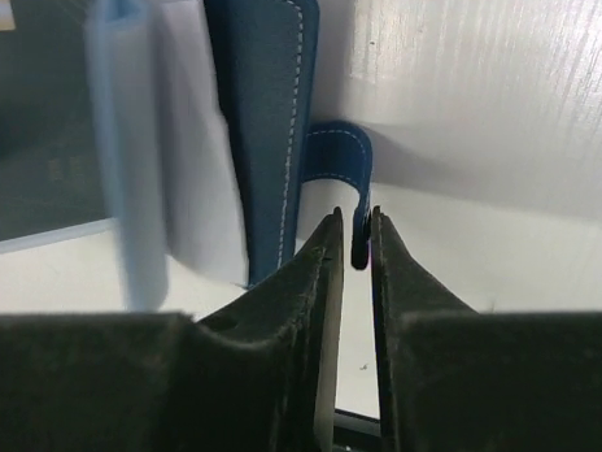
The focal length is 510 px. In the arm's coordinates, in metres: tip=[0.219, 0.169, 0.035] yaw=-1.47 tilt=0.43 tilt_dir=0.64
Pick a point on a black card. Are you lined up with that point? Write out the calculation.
Black card: pixel (30, 177)
Going straight down, the gripper lands at: (367, 204)
Offset right in the image ≈ -0.093 m
Offset up in the image ≈ 0.015 m
Image right, in the arm's axes = (cos(yaw), sin(yaw)) = (cos(-1.47), sin(-1.47)) = (0.101, -0.995)
Image up, in the arm's axes = (-sin(yaw), cos(yaw)) = (0.995, 0.101)
Move = offset right * image right + offset up * image up = -0.093 * (0.101, -0.995) + 0.015 * (0.995, 0.101) = (0.006, 0.094) m
Target = tip + move = (0.219, 0.169) + (0.006, 0.094) = (0.225, 0.263) m
Distance to move = sqrt(0.006^2 + 0.094^2) = 0.094 m
Lined up (within 0.02 m)? 0.094 >= 0.02, so no
